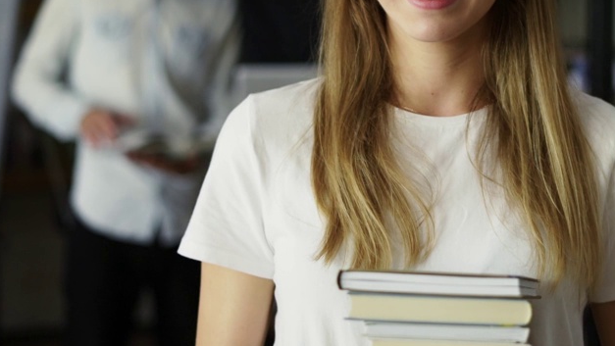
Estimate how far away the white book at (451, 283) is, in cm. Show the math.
Edges: (337, 281), (539, 288)
Physical size ≈ 19.9 cm
Size in the image = √((539 − 337)² + (288 − 281)²) = 202 px
Focal length ≈ 1310 px
Distance = focal length × physical size / size in the image = 1310 × 19.9 / 202 = 129.1 cm
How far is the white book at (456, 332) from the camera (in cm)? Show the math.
Edges: (363, 330), (529, 335)
Physical size ≈ 16.4 cm
Size in the image = √((529 − 363)² + (335 − 330)²) = 166 px
Distance = focal length × physical size / size in the image = 1310 × 16.4 / 166 = 129.4 cm
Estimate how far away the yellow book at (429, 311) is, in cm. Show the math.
Edges: (349, 306), (533, 313)
Physical size ≈ 18.2 cm
Size in the image = √((533 − 349)² + (313 − 306)²) = 184 px
Distance = focal length × physical size / size in the image = 1310 × 18.2 / 184 = 129.6 cm
